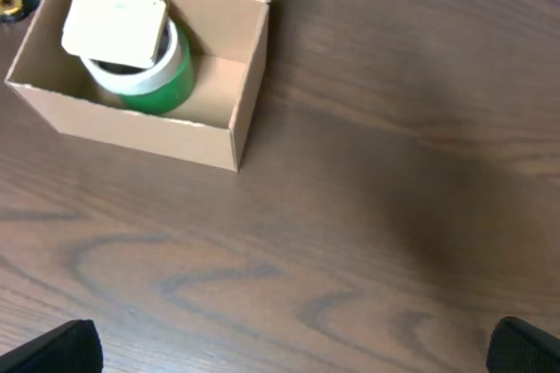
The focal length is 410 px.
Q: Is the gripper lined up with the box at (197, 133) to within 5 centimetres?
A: no
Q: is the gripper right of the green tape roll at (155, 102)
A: yes
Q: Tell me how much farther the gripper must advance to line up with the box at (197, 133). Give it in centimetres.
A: 26.2 centimetres
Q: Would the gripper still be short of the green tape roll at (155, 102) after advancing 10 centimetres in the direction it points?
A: yes
